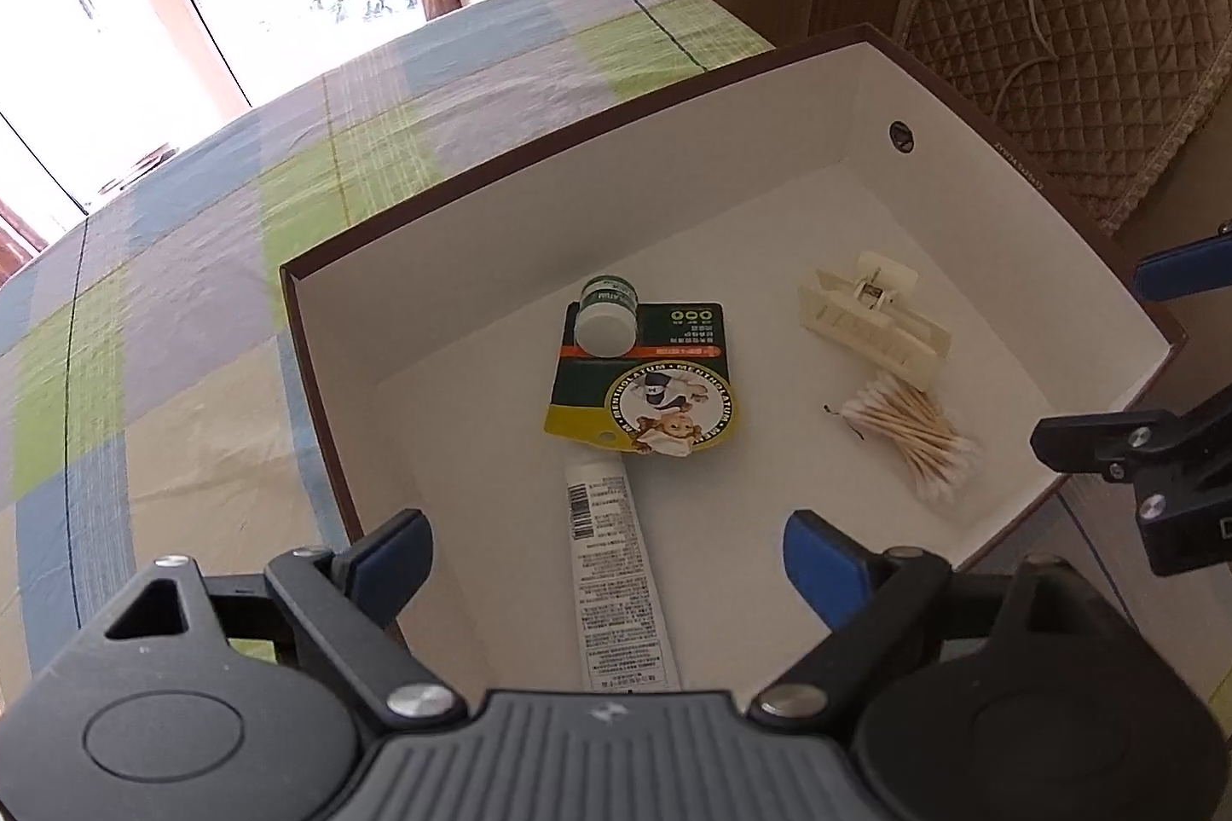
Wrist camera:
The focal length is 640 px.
Width-wise, the white lid at (607, 326) comes in at 3 centimeters.
The white lid at (607, 326) is at a depth of 33 centimeters.
The distance separating the brown-rimmed cardboard box at (469, 180) and the white tube at (618, 581) is roughly 20 centimeters.
Of the two, the green blister card at (652, 389) and the brown-rimmed cardboard box at (469, 180), the one nearest the camera is the brown-rimmed cardboard box.
